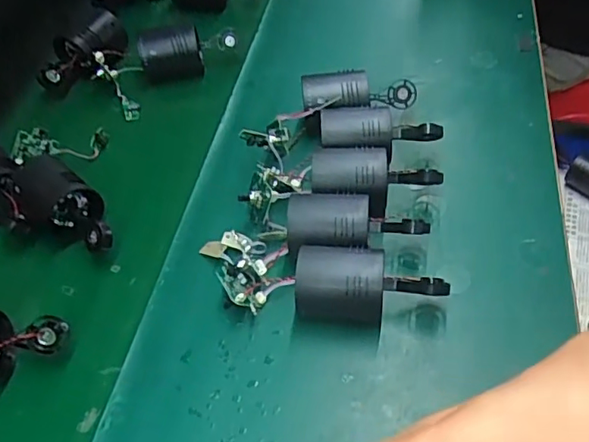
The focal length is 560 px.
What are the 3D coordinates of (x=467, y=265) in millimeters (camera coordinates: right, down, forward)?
(148, 38, 470)

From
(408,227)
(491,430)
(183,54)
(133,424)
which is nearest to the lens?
(491,430)

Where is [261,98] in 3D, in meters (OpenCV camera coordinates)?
(-0.036, -0.136, 0.644)

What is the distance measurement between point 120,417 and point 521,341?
1.000ft

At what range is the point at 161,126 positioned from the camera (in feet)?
2.439

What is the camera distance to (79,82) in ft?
2.387

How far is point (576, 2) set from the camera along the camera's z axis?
0.939m

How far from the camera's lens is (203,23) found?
835 mm

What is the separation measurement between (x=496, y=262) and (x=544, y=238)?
4.9cm

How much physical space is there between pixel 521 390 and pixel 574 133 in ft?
2.473

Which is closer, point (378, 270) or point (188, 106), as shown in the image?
point (378, 270)

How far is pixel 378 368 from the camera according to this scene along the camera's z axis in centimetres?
41.6

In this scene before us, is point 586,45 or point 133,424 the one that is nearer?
point 133,424

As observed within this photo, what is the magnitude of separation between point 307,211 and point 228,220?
0.305ft

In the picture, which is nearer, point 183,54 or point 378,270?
point 378,270

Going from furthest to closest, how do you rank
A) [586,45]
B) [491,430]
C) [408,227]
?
[586,45] > [408,227] > [491,430]

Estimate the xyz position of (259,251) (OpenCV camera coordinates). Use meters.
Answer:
(-0.029, 0.027, 0.494)

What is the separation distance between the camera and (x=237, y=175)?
0.552 m

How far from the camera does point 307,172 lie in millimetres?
526

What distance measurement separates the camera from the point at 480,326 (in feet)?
1.411

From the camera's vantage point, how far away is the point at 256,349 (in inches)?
17.25

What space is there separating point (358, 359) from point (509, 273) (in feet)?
0.495

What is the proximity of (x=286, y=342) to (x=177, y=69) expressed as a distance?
0.399m
